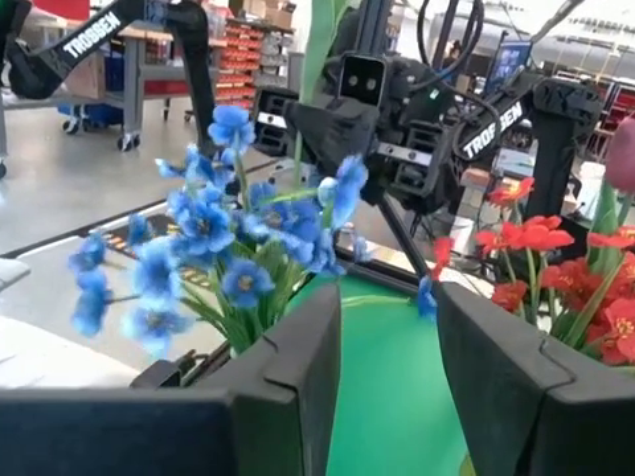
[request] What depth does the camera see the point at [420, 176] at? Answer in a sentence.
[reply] The point at [420, 176] is at a depth of 34 centimeters.
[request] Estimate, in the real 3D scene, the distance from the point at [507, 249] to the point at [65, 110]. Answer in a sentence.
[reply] Between the point at [507, 249] and the point at [65, 110], the distance is 445 centimeters.
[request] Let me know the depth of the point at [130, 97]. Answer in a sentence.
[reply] From the viewpoint of this photo, the point at [130, 97] is 361 centimeters away.
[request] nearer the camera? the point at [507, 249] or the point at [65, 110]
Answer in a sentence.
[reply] Comparing the point at [507, 249] with the point at [65, 110], the nearer to the camera is the point at [507, 249].
